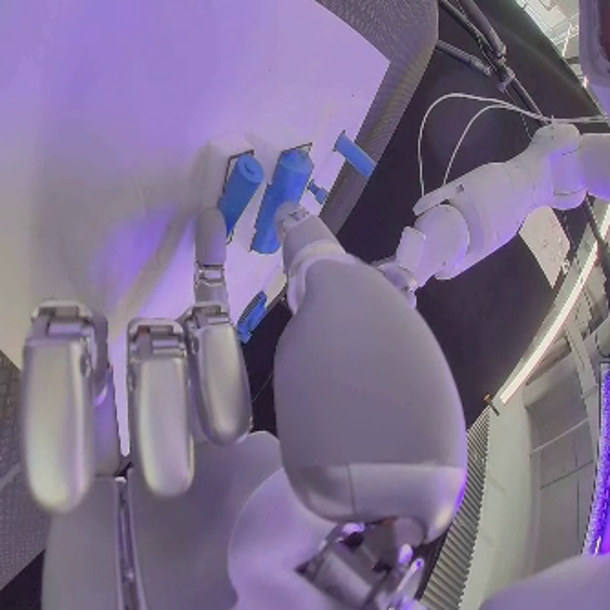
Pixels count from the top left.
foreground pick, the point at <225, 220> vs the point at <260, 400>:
The point at <225, 220>.
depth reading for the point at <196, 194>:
11cm.
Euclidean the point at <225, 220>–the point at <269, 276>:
23cm.
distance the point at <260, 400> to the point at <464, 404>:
93cm.
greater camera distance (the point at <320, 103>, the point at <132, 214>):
The point at <320, 103>.
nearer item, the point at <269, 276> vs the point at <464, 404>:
The point at <269, 276>.
